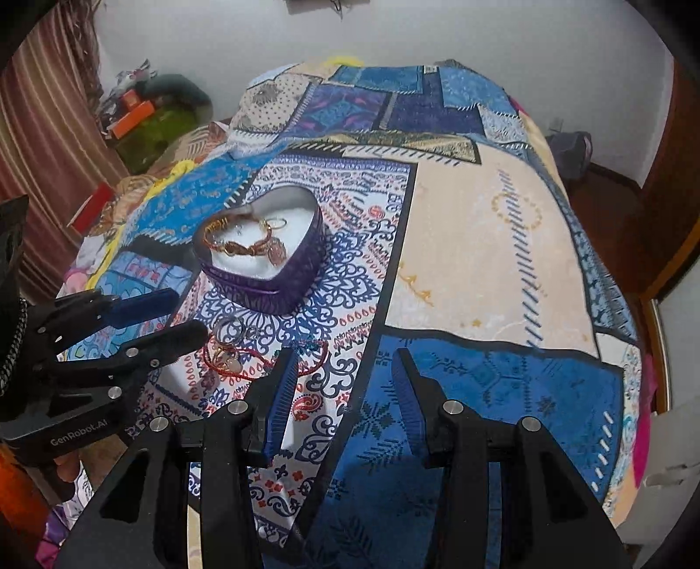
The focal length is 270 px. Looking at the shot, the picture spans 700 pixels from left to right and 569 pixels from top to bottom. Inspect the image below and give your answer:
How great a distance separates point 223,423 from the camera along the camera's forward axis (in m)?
0.068

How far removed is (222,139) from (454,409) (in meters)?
1.155

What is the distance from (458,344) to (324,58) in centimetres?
154.3

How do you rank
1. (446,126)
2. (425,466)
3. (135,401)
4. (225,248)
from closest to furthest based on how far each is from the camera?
(425,466), (135,401), (225,248), (446,126)

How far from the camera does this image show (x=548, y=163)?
390mm

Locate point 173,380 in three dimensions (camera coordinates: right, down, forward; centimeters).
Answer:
(-11.6, 6.3, 15.3)

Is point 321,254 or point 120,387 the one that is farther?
point 321,254

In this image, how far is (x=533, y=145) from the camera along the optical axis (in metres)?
0.394

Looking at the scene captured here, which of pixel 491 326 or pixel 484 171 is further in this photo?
pixel 484 171

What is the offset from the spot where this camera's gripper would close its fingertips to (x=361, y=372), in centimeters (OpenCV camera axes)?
(1.0, 0.8, 1.1)

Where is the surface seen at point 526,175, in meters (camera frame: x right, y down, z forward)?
(0.223, -0.137, 0.248)

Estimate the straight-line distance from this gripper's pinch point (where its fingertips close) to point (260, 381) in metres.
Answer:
0.049

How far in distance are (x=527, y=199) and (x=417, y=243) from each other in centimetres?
14.6

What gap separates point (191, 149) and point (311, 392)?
1.170 metres

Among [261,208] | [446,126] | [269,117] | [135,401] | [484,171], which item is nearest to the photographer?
[135,401]

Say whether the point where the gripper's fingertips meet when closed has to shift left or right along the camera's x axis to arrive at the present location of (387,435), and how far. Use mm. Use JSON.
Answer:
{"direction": "right", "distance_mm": 20}

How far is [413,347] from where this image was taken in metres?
0.147

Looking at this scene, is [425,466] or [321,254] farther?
[321,254]

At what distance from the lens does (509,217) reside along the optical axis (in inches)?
8.14

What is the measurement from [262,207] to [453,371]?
18.5 centimetres

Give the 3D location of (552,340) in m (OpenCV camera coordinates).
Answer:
(0.138, 0.033, 0.135)

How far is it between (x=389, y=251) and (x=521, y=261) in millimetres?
108

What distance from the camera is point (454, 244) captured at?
19.6cm

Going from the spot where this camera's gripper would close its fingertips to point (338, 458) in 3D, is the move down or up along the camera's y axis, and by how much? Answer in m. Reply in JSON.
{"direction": "down", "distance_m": 0.039}

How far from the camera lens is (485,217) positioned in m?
0.210

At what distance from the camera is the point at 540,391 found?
0.112 m

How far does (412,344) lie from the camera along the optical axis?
149 millimetres
